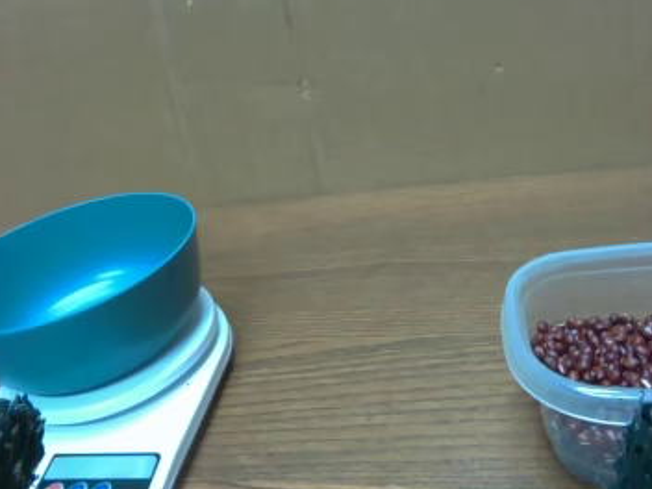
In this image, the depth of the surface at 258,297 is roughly 494 millimetres.
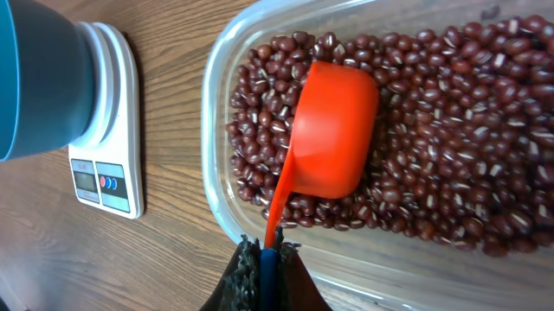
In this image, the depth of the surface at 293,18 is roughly 119 millimetres.
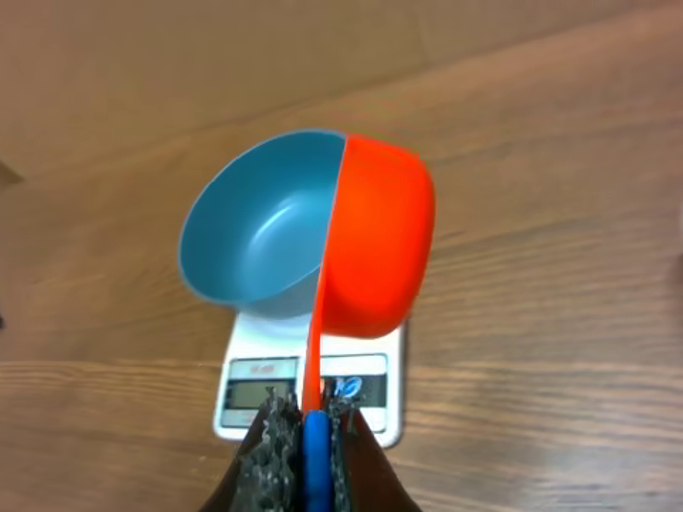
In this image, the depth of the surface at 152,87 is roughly 636 millimetres.
